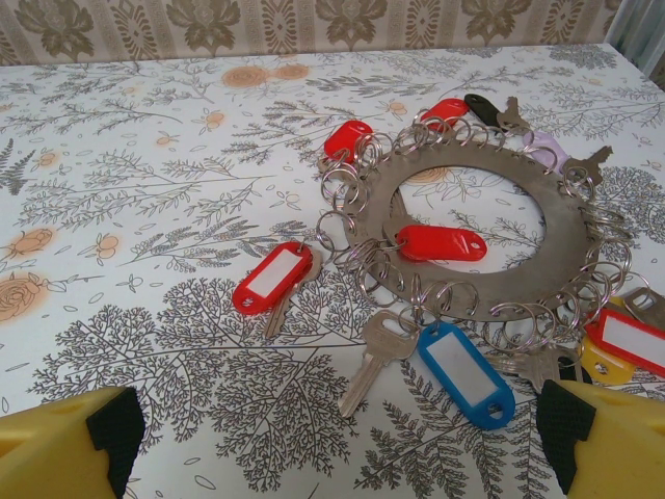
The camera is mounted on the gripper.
To reach the blue-tagged key @ 464,371 from the image centre, should the gripper move towards or away from the image's right edge?
=> towards
In the picture, is moving to the blue-tagged key @ 464,371 from the centre a move towards or away from the right edge?
=> towards
When passing the red-tagged key @ 272,279 over to the bare silver key @ 376,359, does the object travel rightward in the photo?
=> yes
Would a hand coming straight in from the left edge of the frame pass the bare silver key @ 376,359's horizontal position before reaching the red-tagged key @ 272,279's?
=> no
